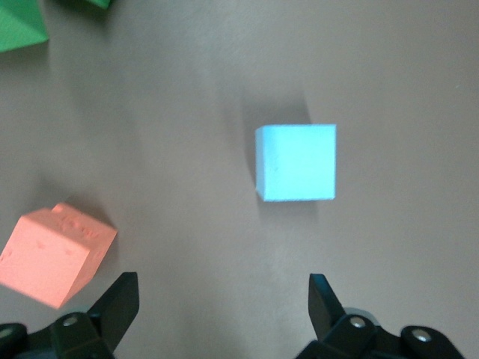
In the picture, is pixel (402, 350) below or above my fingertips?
In the picture, pixel (402, 350) is below the fingertips.

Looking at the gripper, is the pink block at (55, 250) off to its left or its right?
To bring the tool in line with the pink block at (55, 250), nudge it left.

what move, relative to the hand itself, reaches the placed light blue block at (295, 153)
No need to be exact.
Reaching the placed light blue block at (295, 153) means the fingers travel 5cm right, 8cm up and 8cm forward.

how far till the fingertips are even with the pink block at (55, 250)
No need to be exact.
The axial distance from the jaws to the pink block at (55, 250) is 7cm.

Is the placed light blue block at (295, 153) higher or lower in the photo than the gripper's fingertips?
In the photo, the placed light blue block at (295, 153) appears higher than the gripper's fingertips.

